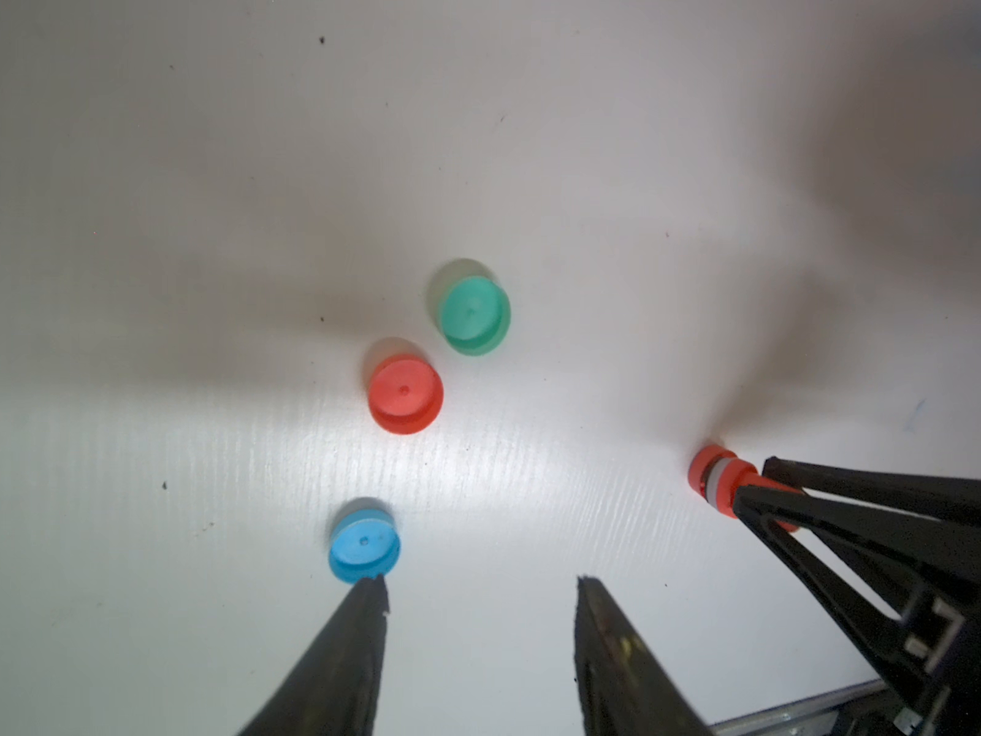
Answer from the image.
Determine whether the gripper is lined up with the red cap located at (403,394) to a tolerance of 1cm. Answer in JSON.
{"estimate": false}

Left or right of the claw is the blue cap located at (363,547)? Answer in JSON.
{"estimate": "left"}

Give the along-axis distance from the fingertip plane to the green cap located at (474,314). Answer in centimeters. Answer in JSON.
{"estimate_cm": 8.0}

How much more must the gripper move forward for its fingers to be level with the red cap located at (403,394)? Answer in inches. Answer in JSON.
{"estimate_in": 2.6}

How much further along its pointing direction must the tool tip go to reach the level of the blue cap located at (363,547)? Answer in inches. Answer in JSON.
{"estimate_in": 1.9}

